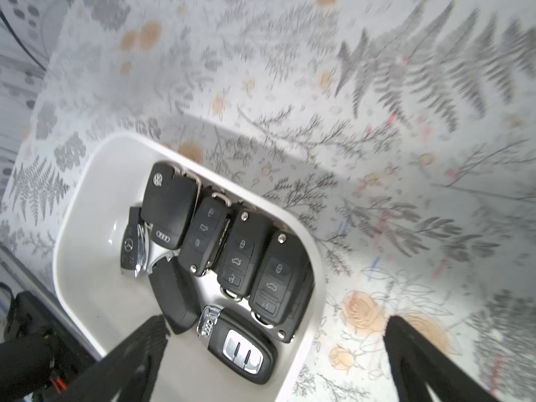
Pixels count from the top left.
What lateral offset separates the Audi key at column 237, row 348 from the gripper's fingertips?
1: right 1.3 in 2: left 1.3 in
2
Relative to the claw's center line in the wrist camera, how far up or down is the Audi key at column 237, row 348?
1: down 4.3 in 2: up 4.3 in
1
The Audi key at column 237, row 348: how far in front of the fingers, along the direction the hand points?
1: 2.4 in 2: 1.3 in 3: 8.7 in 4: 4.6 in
1
